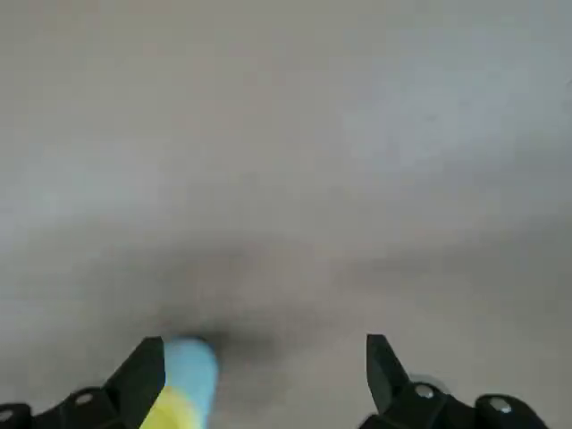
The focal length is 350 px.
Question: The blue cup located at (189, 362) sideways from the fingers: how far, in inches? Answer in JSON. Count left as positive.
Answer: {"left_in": 2.9}

